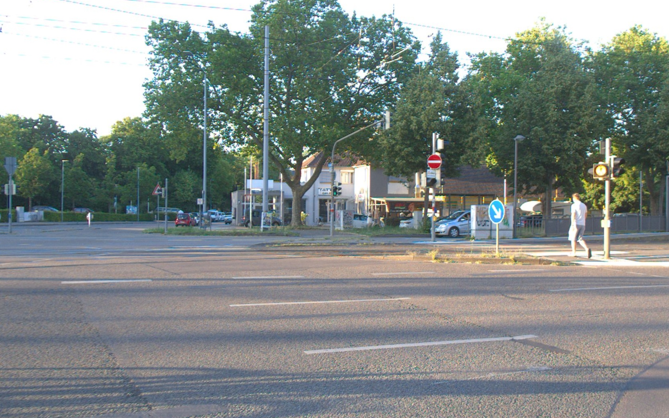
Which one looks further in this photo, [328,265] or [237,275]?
[328,265]

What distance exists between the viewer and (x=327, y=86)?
45.2 meters

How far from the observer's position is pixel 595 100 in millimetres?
49457

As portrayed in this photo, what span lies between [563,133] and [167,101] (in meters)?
26.7

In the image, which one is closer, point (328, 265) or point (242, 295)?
point (242, 295)

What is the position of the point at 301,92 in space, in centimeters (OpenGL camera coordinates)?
(-236, 790, -4625)

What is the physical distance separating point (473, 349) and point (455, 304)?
2.72 meters

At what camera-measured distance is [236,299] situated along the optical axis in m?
8.80

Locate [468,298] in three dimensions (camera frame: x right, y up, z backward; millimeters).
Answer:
(1950, -1232, -9503)

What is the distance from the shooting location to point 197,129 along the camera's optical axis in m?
47.9

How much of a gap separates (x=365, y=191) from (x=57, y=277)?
204 feet

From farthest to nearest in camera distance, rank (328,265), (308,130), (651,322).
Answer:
(308,130) > (328,265) > (651,322)

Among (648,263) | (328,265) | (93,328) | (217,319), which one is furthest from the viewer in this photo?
(648,263)

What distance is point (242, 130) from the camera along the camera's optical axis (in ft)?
175

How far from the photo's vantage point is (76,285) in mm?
9928

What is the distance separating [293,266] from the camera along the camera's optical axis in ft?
42.8

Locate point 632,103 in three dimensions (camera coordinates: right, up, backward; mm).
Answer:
(24229, 8151, -53431)

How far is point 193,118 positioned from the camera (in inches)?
1938

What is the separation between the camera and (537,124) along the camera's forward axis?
4467 centimetres

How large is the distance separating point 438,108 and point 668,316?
3181 cm

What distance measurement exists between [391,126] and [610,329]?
3382 centimetres

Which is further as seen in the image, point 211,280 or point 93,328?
point 211,280

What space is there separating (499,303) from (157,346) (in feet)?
16.3
